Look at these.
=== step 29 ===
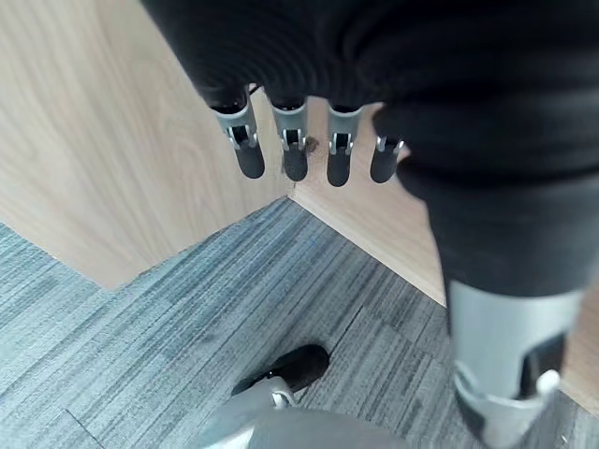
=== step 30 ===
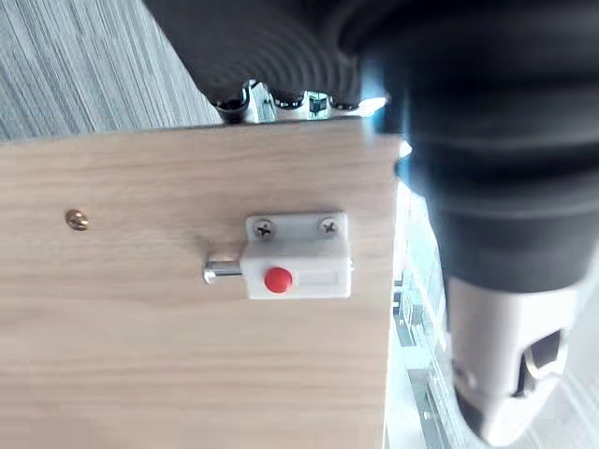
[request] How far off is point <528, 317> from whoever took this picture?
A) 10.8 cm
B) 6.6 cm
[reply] B) 6.6 cm
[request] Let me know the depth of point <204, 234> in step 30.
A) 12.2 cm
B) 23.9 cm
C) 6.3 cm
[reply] A) 12.2 cm
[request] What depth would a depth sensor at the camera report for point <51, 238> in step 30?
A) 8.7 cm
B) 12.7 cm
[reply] B) 12.7 cm
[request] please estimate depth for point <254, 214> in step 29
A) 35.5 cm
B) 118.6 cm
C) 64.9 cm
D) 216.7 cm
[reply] C) 64.9 cm
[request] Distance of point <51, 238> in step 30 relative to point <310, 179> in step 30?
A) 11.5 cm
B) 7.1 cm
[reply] A) 11.5 cm
